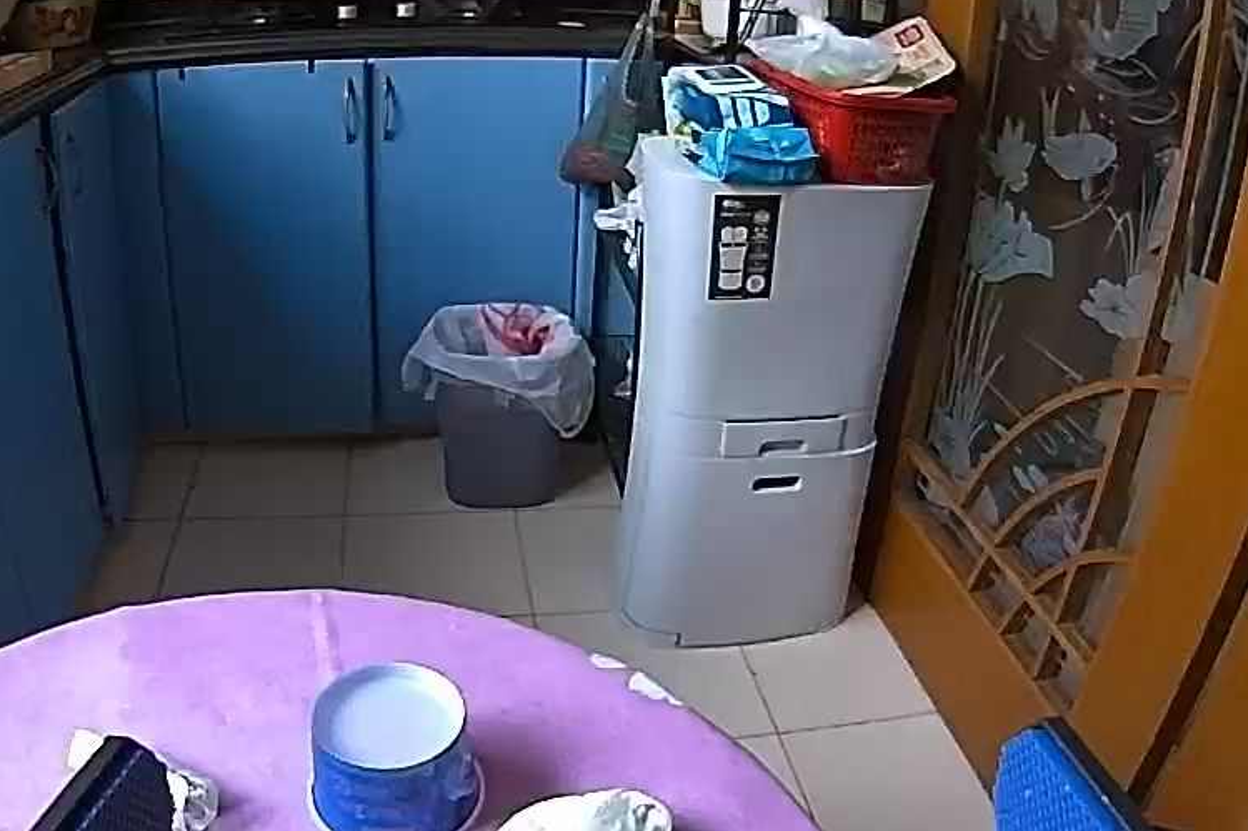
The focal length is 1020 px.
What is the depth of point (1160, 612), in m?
0.885
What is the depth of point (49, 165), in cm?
126.0
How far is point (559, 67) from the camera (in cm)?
165.7
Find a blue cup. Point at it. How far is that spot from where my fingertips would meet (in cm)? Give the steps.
Where the fingertips would meet: at (593, 722), depth ≈ 12.9 cm
Blue cup: at (392, 730), depth ≈ 43.2 cm
Forward = object depth - fingertip depth = 43.2 - 12.9 = 30.3 cm
Right of the fingertips ≈ -8.6 cm
Down from the fingertips ≈ 9.1 cm
Distance = sqrt(forward^2 + right^2 + down^2) = sqrt(30.3^2 + (-8.6)^2 + 9.1^2) = 32.8 cm
